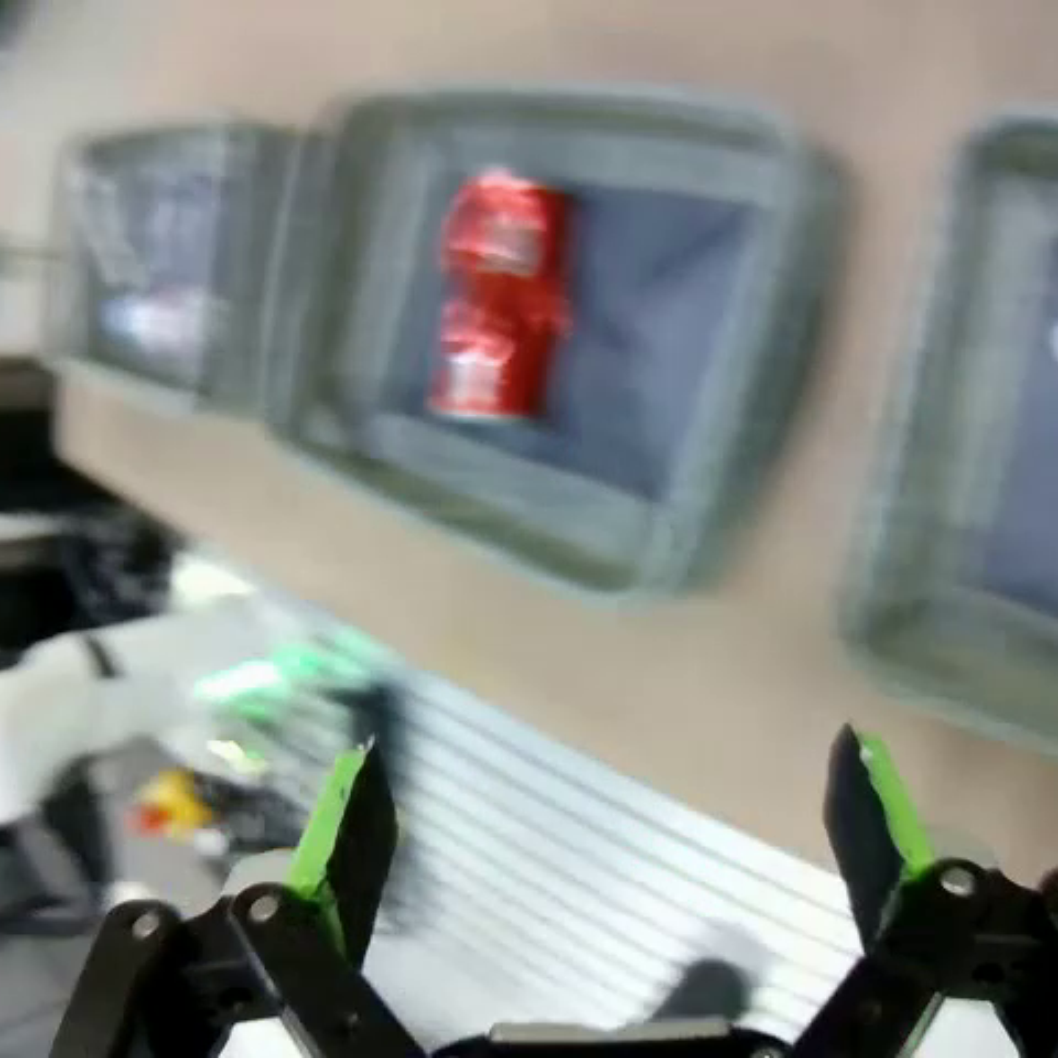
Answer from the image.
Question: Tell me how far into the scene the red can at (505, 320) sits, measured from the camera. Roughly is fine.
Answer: 16 in.

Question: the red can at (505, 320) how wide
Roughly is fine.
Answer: 2 in.

